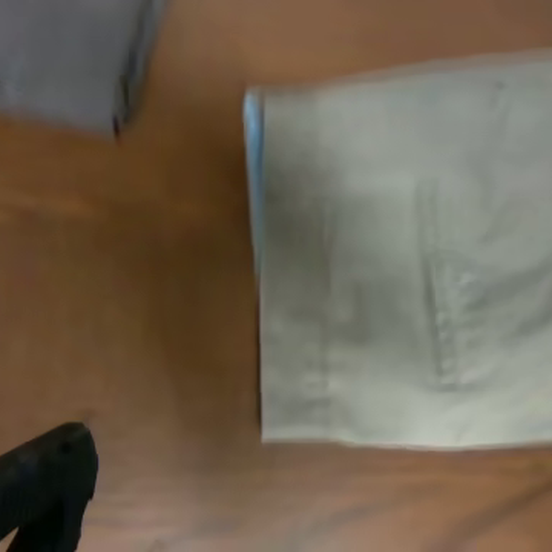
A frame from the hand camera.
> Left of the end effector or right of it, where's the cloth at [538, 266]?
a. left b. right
b.
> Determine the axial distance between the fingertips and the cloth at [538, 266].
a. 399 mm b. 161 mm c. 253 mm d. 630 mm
c.
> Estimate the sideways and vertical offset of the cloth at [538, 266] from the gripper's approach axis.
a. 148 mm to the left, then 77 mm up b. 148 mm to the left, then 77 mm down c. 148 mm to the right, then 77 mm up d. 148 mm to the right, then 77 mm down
d.
